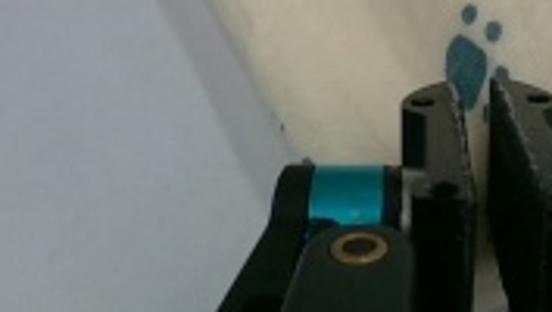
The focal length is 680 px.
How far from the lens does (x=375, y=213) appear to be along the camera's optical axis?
8.1cm

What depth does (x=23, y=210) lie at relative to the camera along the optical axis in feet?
0.530

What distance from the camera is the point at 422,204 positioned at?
2.87 inches

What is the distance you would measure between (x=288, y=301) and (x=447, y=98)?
45 millimetres

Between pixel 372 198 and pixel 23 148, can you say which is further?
pixel 23 148

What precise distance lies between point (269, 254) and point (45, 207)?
0.094m

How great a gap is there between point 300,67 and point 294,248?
5.8cm

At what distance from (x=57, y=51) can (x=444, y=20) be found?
0.105 metres

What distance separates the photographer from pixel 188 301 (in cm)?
13.4

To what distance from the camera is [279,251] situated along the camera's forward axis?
0.257ft

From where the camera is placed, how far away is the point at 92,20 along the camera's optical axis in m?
0.180

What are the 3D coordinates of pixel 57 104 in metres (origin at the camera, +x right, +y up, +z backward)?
(-0.050, 0.013, -0.172)

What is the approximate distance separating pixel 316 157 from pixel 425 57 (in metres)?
0.026

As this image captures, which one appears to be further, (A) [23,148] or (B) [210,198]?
(A) [23,148]

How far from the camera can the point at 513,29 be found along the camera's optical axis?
0.344 ft

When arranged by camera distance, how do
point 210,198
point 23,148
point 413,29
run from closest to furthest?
point 413,29 < point 210,198 < point 23,148

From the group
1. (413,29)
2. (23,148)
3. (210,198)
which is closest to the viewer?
(413,29)

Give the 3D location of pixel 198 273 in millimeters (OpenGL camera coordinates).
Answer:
(-14, -22, -135)

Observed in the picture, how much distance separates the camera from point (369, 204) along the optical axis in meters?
0.081

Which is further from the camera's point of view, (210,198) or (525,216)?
(210,198)

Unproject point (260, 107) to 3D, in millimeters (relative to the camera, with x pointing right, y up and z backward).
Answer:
(-3, 10, -143)

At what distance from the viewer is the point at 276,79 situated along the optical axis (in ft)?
0.433
